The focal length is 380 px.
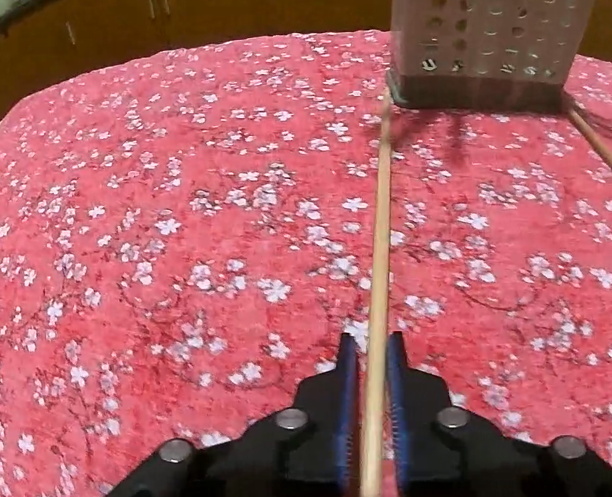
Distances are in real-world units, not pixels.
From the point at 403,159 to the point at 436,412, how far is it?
0.480 feet

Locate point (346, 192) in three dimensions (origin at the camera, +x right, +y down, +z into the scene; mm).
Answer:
(19, -27, 181)

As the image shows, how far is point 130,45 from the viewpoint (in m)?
1.189

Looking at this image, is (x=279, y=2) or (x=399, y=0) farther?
(x=279, y=2)

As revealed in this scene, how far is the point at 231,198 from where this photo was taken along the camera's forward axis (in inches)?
7.39

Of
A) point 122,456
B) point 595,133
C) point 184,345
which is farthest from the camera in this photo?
point 595,133

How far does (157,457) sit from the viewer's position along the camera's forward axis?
6.7 centimetres

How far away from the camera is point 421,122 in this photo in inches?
8.59

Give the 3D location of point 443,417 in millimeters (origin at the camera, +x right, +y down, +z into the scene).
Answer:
(29, 38, 74)

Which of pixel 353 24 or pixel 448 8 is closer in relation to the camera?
pixel 448 8

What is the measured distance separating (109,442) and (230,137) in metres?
0.178

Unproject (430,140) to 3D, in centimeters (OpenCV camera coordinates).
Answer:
(7.0, -6.3, 20.4)

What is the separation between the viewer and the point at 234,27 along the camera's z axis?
3.858 feet

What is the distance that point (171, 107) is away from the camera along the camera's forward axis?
26.2cm

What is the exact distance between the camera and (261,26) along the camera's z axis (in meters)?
1.177

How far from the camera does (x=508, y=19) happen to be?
17.5cm

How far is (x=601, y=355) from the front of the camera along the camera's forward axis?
111mm

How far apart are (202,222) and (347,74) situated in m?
0.169

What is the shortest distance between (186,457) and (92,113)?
1.037 feet

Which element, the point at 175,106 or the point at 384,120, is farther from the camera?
the point at 175,106

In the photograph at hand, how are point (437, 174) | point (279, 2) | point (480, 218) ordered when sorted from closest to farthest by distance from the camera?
point (480, 218)
point (437, 174)
point (279, 2)

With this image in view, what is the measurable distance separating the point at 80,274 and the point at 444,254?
17.3 cm

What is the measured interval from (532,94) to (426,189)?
0.131 m
